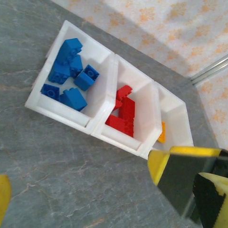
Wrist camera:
Q: If I'm looking through this camera, how far away is the tray at (91,124)?
A: 325 mm.
Q: Determine whether the tray at (91,124) is positioned to the right of the gripper in the frame.
A: No.
